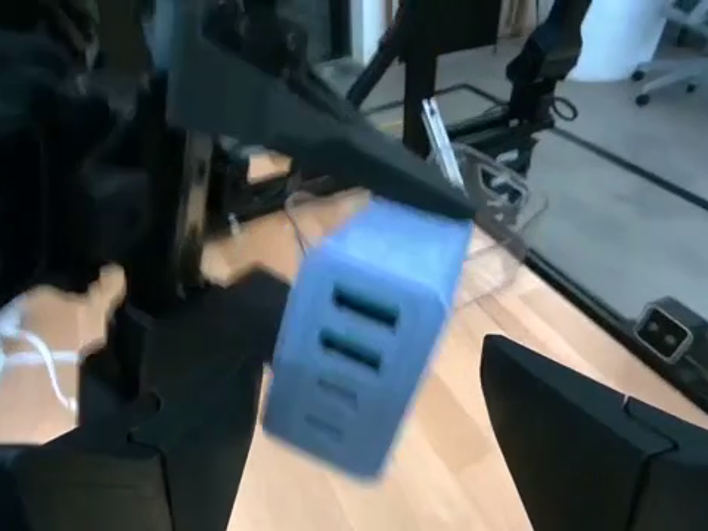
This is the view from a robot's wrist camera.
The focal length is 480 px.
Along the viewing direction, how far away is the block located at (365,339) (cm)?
8.5cm

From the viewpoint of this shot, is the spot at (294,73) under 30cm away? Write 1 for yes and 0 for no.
1

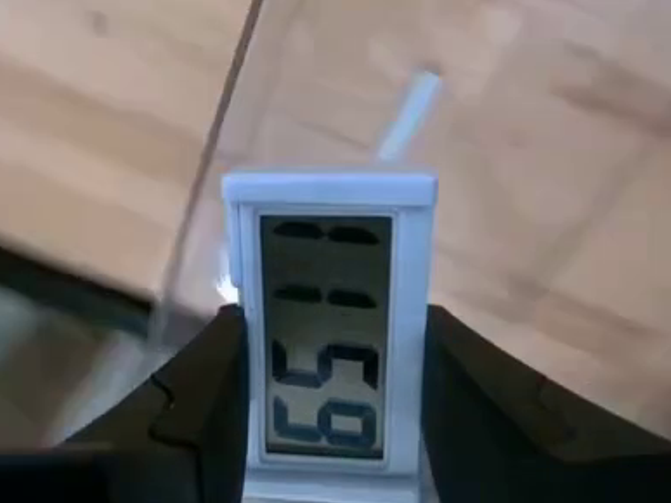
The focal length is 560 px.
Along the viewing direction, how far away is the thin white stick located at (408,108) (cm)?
21.8cm

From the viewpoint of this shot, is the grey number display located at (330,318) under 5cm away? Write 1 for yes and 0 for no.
0

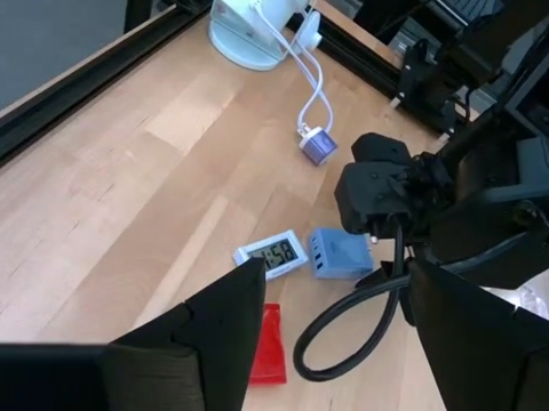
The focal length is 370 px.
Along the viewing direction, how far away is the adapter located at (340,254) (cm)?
35.6cm

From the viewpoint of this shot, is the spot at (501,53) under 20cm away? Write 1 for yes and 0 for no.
0

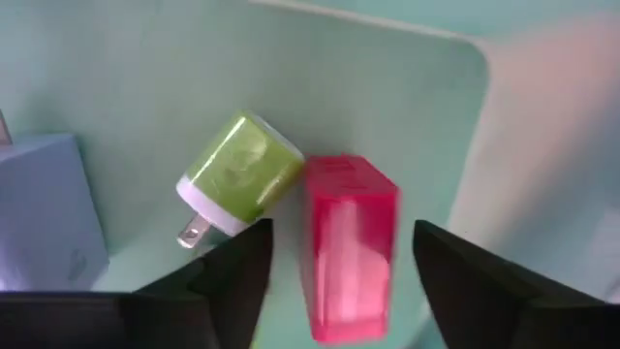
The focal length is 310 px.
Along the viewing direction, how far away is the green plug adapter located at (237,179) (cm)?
10.0cm

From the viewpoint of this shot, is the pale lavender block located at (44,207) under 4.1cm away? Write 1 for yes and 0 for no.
0

